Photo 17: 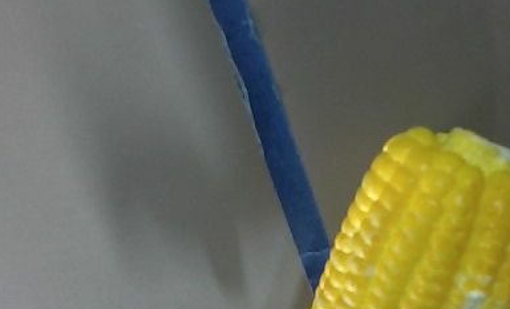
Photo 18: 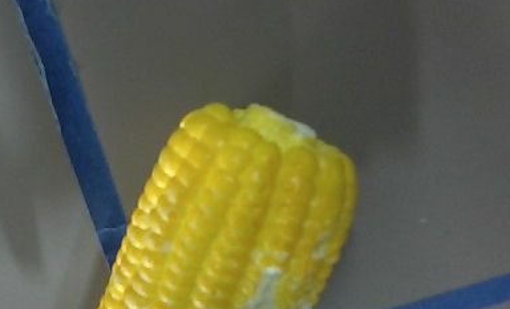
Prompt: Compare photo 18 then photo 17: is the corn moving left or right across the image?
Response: right

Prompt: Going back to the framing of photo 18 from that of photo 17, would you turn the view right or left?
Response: right

